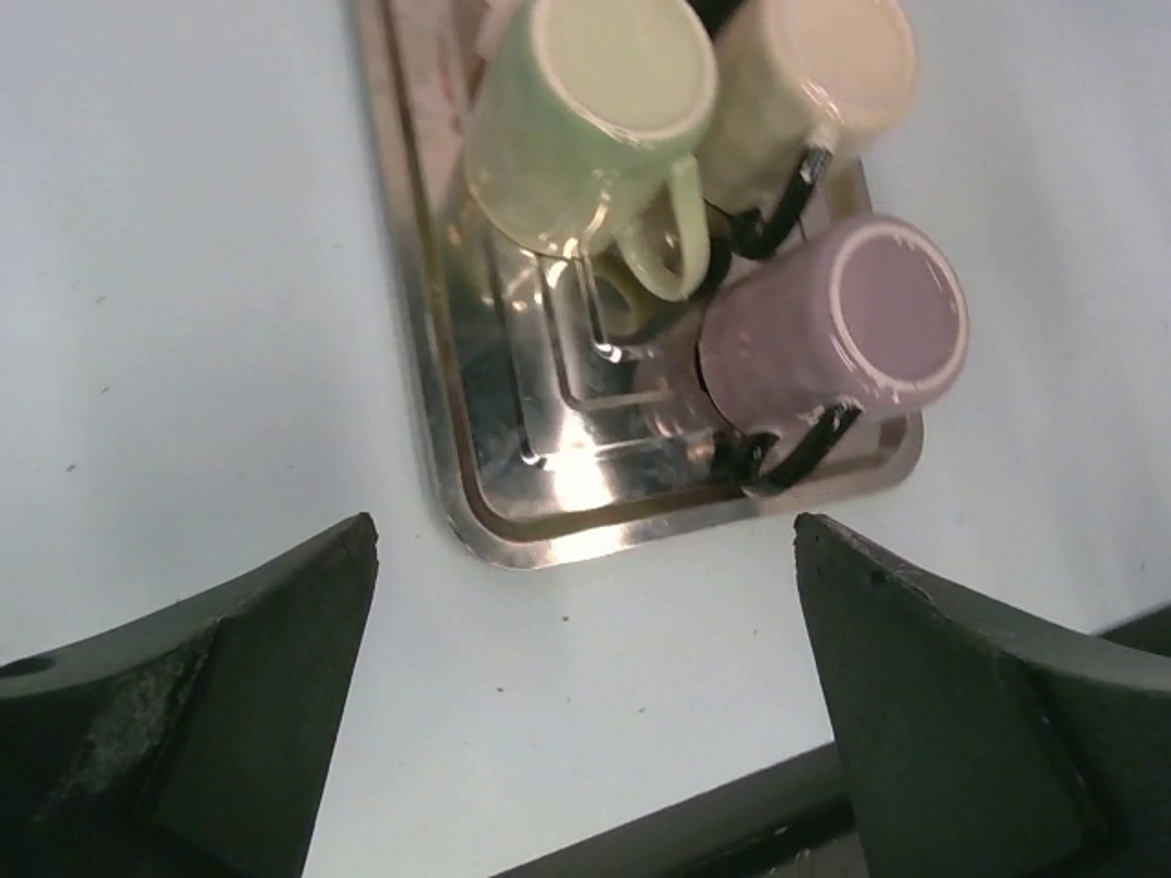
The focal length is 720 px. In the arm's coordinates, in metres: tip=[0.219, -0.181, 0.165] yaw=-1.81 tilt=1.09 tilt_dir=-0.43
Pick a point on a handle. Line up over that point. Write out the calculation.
Handle: at (758, 236)
Going straight down, the gripper lands at: (458, 551)
Error right in the picture ~ 0.128 m
Error up in the picture ~ 0.145 m
Picture right, in the arm's axes = (cos(yaw), sin(yaw)) = (cos(-1.81), sin(-1.81)) = (-0.237, -0.972)
Picture up, in the arm's axes = (-sin(yaw), cos(yaw)) = (0.972, -0.237)
Move = error right * picture right + error up * picture up = 0.128 * (-0.237, -0.972) + 0.145 * (0.972, -0.237) = (0.111, -0.159) m
New position = tip + move = (0.219, -0.181) + (0.111, -0.159) = (0.330, -0.340) m
Distance to move = sqrt(0.111**2 + (-0.159)**2) = 0.194 m
Lined up already (within 0.02 m)? 0.194 >= 0.02, so no
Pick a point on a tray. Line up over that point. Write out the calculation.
Tray: at (575, 425)
Going straight down, the gripper lands at: (458, 551)
Error right in the picture ~ 0.051 m
Error up in the picture ~ 0.057 m
Picture right, in the arm's axes = (cos(yaw), sin(yaw)) = (cos(-1.81), sin(-1.81)) = (-0.237, -0.972)
Picture up, in the arm's axes = (-sin(yaw), cos(yaw)) = (0.972, -0.237)
Move = error right * picture right + error up * picture up = 0.051 * (-0.237, -0.972) + 0.057 * (0.972, -0.237) = (0.043, -0.063) m
New position = tip + move = (0.219, -0.181) + (0.043, -0.063) = (0.262, -0.244) m
Distance to move = sqrt(0.043**2 + (-0.063)**2) = 0.076 m
Lined up already (within 0.02 m)? 0.076 >= 0.02, so no
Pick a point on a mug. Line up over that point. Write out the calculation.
Mug: at (595, 101)
Going straight down, the gripper lands at: (458, 551)
Error right in the picture ~ 0.028 m
Error up in the picture ~ 0.152 m
Picture right, in the arm's axes = (cos(yaw), sin(yaw)) = (cos(-1.81), sin(-1.81)) = (-0.237, -0.972)
Picture up, in the arm's axes = (-sin(yaw), cos(yaw)) = (0.972, -0.237)
Move = error right * picture right + error up * picture up = 0.028 * (-0.237, -0.972) + 0.152 * (0.972, -0.237) = (0.141, -0.063) m
New position = tip + move = (0.219, -0.181) + (0.141, -0.063) = (0.360, -0.244) m
Distance to move = sqrt(0.141**2 + (-0.063)**2) = 0.154 m
Lined up already (within 0.02 m)? 0.154 >= 0.02, so no
